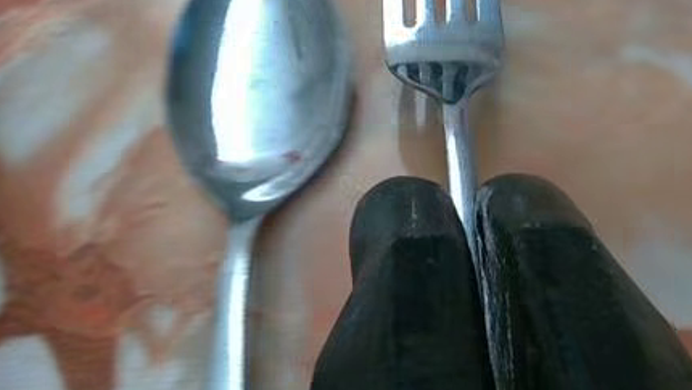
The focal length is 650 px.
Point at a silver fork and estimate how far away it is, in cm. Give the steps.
Location: (446, 55)
Endpoints: (387, 52), (503, 49)
Size in pixels = √((503 − 387)² + (52 − 49)²) = 116 px
True size ≈ 2.6 cm
Distance = focal length × true size / size in pixels = 650 × 2.6 / 116 = 14.6 cm
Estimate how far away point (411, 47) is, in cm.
14.0
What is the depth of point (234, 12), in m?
0.139
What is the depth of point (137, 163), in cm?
15.2
